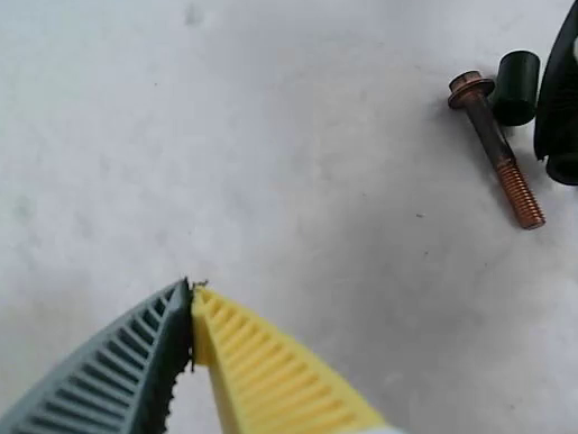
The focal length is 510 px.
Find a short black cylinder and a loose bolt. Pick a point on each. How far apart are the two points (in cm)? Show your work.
Short black cylinder: at (515, 89), depth ≈ 23.4 cm
Loose bolt: at (497, 162), depth ≈ 22.8 cm
Gap across the image ≈ 3.6 cm
Depth gap = 23.4 − 22.8 = 0.6 cm
Straight-line distance = √(gap across the image² + depth gap²) = √(3.6² + 0.6²) = 3.6 cm
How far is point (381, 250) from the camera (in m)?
0.209
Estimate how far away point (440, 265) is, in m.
0.208
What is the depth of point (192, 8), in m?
0.280
